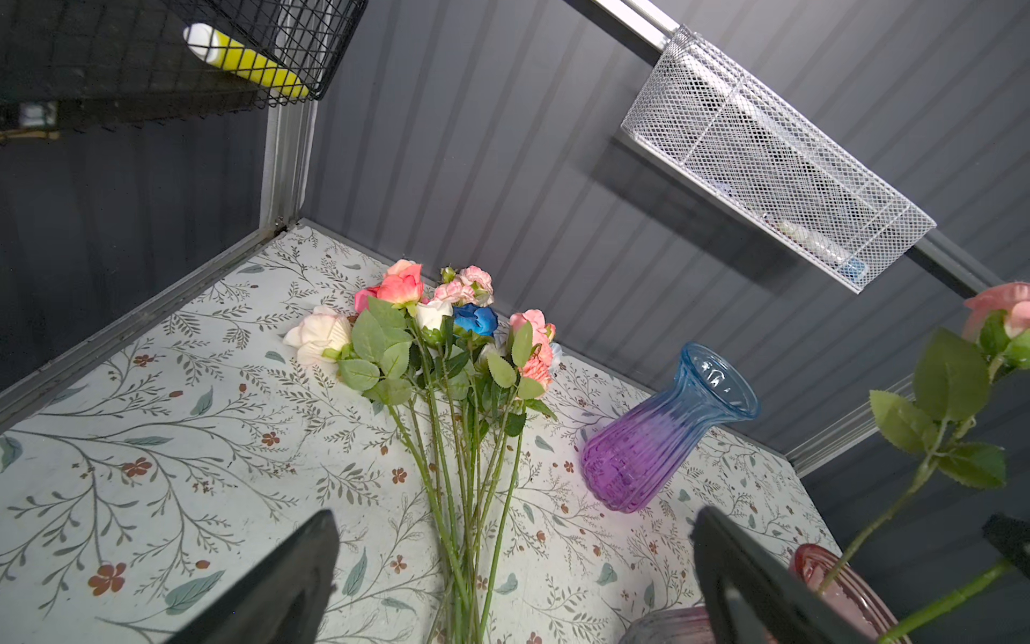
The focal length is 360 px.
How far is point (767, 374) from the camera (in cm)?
75.1
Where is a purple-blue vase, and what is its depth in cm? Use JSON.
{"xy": [634, 454], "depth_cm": 44.2}
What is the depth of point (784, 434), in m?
0.843
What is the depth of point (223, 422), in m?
0.342
